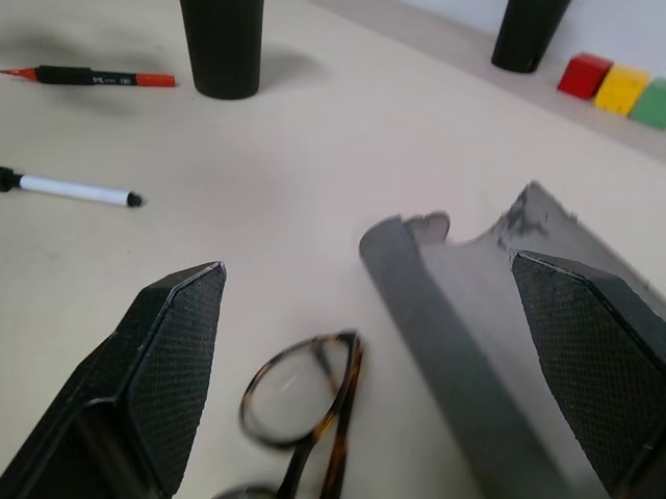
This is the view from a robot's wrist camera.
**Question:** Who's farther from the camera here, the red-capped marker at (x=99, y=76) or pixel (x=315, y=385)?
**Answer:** The red-capped marker at (x=99, y=76).

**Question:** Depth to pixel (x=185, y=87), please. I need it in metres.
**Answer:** Roughly 0.389 m.

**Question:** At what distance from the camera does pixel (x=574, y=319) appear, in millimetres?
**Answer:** Roughly 76 mm.

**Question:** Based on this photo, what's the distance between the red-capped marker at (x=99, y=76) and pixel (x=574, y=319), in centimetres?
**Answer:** Roughly 42.3 cm.

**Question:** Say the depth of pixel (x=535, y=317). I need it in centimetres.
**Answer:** Roughly 9.2 cm.

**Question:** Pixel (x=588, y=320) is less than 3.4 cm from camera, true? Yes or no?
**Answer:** No.

